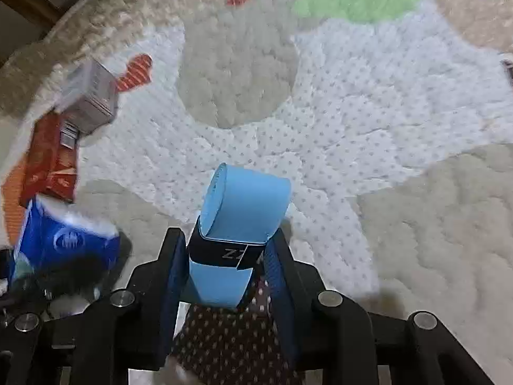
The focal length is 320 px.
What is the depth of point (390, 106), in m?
0.140
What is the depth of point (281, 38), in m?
0.192
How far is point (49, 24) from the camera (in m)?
0.304
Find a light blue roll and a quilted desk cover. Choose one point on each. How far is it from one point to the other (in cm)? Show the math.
Light blue roll: at (246, 204), depth ≈ 10.5 cm
Quilted desk cover: at (446, 102), depth ≈ 12.4 cm
Gap in the image plane ≈ 10.7 cm
Depth gap = 12.4 − 10.5 = 1.9 cm
Total distance = √(gap in the image plane² + depth gap²) = √(10.7² + 1.9²) = 10.9 cm
